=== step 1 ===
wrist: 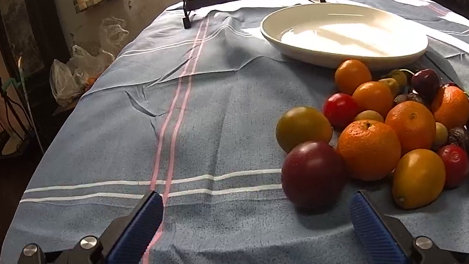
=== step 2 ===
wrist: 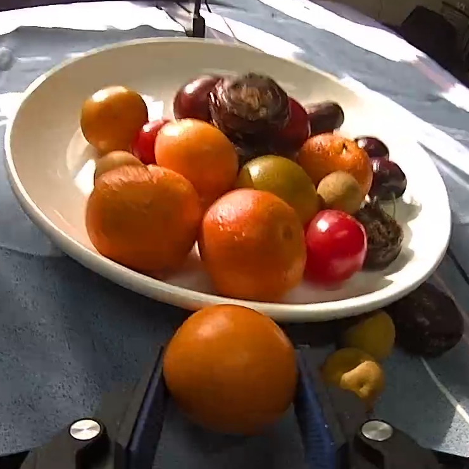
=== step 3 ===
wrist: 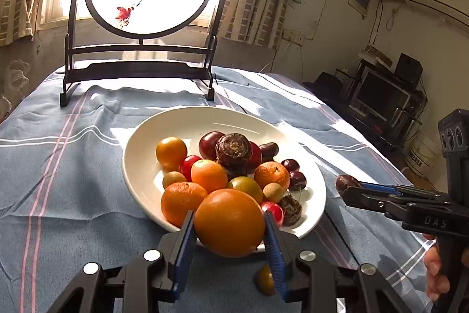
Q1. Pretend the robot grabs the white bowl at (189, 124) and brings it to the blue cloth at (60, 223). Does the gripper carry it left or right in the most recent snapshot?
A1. left

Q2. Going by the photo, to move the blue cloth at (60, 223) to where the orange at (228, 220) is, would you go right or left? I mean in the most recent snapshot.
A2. right

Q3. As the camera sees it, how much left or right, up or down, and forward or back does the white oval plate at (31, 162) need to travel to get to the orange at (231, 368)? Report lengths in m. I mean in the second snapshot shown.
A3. right 0.095, down 0.074 and back 0.068

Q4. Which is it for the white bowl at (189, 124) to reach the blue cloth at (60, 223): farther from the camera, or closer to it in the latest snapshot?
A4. closer

